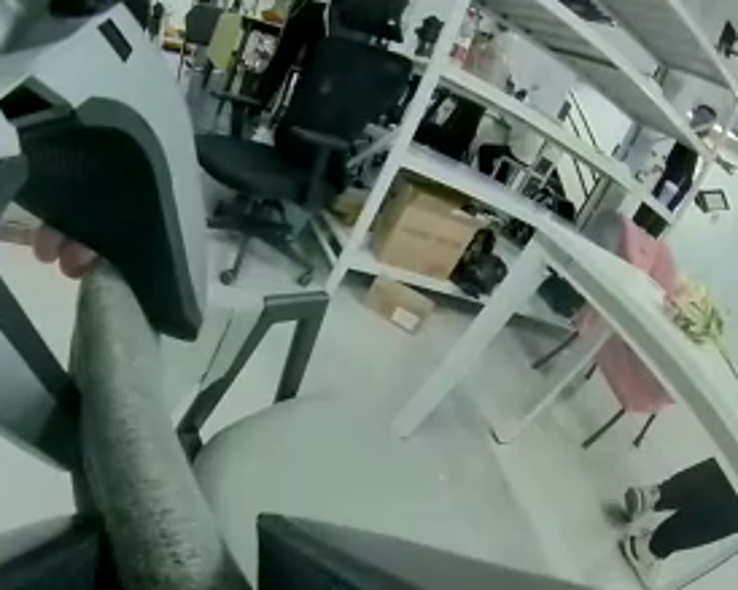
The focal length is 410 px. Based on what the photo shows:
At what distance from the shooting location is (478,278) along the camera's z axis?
2.093 m

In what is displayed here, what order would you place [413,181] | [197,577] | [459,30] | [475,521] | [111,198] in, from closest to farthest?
[197,577] < [111,198] < [475,521] < [459,30] < [413,181]

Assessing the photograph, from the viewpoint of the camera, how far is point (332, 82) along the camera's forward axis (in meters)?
1.612

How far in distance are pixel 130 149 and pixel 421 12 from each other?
2087mm

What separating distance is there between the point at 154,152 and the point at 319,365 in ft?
4.505

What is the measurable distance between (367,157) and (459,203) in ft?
1.485

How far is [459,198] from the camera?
78.26 inches

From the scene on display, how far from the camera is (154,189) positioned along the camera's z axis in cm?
10.8

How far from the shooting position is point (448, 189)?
1980mm

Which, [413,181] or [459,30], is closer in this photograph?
[459,30]

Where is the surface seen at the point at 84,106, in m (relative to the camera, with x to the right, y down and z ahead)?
(-0.064, -0.049, 0.077)

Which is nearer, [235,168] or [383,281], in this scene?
[235,168]

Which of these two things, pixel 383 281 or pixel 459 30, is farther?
pixel 383 281

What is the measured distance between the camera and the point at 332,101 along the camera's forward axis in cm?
161.0

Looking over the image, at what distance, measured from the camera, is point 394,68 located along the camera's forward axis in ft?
5.048

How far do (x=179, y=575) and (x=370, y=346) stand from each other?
161.4 centimetres

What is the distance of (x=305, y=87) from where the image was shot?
165.9 centimetres

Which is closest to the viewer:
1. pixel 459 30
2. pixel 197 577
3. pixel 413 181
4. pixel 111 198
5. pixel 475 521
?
pixel 197 577

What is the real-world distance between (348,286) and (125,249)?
72.80 inches

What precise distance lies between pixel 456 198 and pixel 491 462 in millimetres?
1113

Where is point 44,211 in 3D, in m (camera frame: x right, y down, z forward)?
(-0.118, -0.035, 0.117)

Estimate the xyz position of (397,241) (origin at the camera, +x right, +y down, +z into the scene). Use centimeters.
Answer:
(12.6, -23.2, 185.7)

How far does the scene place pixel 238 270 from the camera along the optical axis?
1.543 meters
